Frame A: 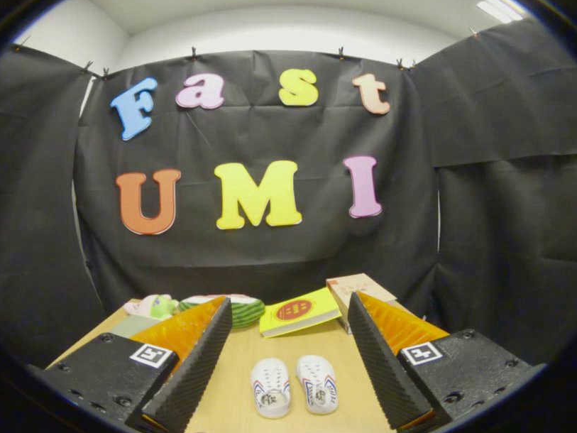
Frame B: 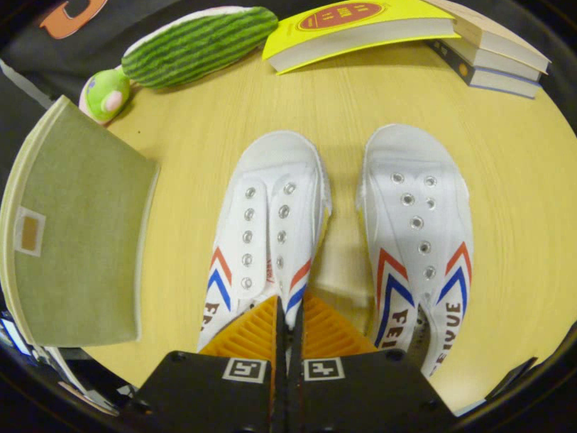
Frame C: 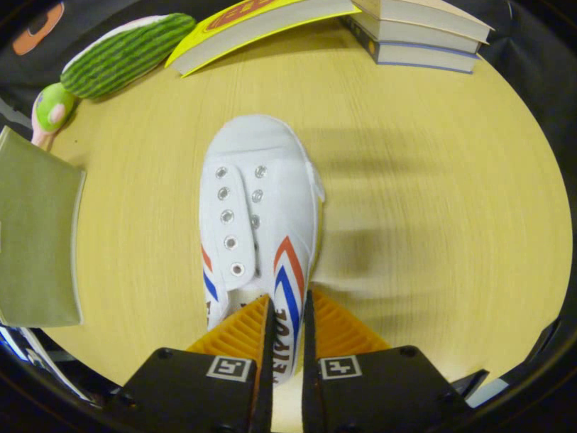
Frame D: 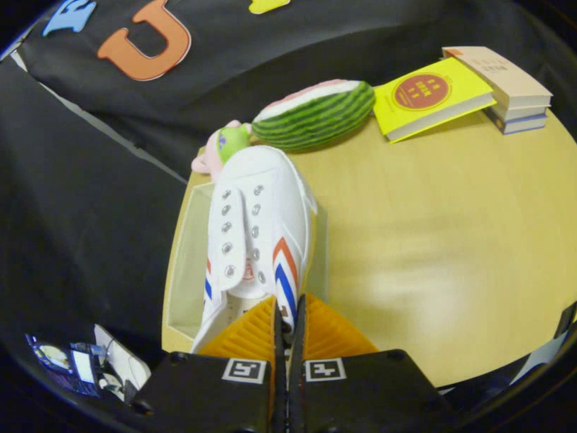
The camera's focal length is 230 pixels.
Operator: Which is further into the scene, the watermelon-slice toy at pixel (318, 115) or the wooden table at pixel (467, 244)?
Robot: watermelon-slice toy
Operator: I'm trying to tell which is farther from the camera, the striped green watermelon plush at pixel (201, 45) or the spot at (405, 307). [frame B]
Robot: striped green watermelon plush at pixel (201, 45)
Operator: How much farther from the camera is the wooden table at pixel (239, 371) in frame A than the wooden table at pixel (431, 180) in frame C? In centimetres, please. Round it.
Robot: 30
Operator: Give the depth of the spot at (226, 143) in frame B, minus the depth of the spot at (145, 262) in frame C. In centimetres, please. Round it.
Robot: 5
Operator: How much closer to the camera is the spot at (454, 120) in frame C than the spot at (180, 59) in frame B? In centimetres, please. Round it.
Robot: 5
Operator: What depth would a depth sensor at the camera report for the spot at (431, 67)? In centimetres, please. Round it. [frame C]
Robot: 20
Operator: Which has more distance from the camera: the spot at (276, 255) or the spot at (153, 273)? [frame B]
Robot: spot at (153, 273)
